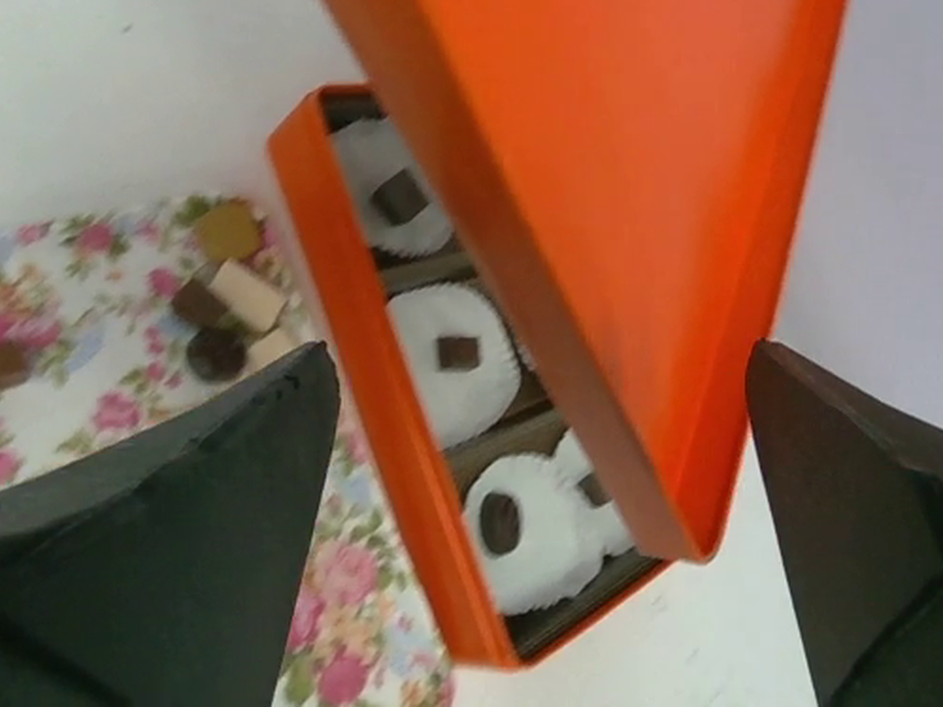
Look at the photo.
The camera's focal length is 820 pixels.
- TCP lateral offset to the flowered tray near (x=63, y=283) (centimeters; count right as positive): -22.0
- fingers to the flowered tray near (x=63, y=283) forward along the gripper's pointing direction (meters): 0.145
